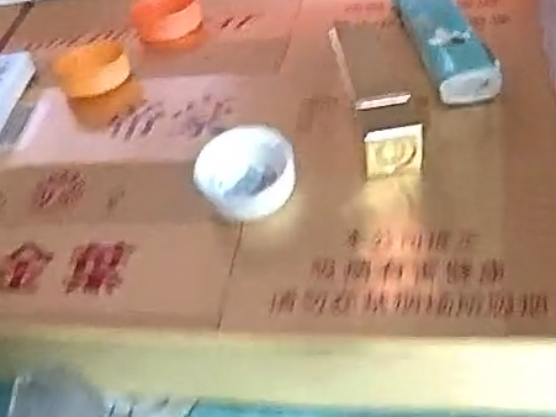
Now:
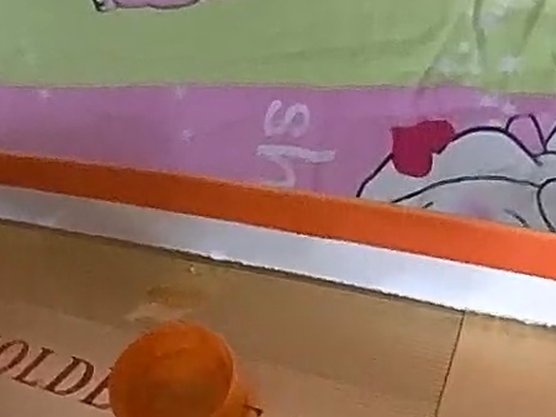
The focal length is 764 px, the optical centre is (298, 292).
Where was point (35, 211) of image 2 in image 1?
out of view
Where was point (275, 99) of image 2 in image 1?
out of view
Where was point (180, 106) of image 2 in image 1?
out of view
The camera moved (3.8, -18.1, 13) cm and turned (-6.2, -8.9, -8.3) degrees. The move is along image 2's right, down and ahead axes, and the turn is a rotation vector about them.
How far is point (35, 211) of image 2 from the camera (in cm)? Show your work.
In image 1: out of view, so can't triangulate
Depth by eye ≈ 21.2 cm
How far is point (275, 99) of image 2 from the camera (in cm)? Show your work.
In image 1: out of view, so can't triangulate
Depth by eye ≈ 23.4 cm
